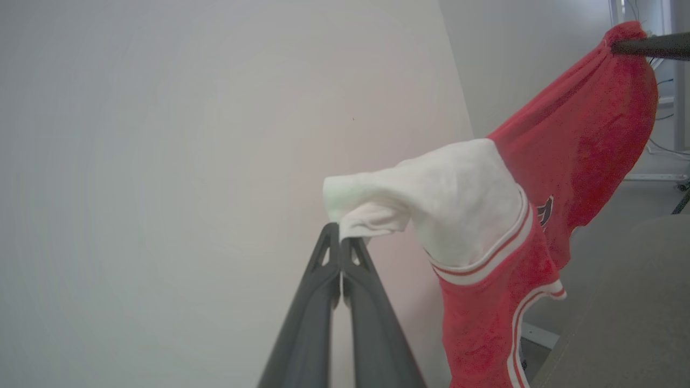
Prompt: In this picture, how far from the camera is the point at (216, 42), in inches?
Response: Maybe 11 inches.

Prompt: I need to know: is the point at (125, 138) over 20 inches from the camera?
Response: Nope

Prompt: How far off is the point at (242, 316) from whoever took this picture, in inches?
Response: It's about 11 inches away.

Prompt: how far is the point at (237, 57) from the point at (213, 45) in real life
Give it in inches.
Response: Looks like 1 inch.

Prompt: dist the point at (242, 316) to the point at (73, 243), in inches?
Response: Estimated: 7 inches.

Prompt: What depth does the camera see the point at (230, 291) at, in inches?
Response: I'd estimate 11 inches.

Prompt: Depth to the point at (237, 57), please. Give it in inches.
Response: The camera is 12 inches from the point at (237, 57).

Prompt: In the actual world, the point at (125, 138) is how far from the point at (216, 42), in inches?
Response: Roughly 5 inches in a straight line.

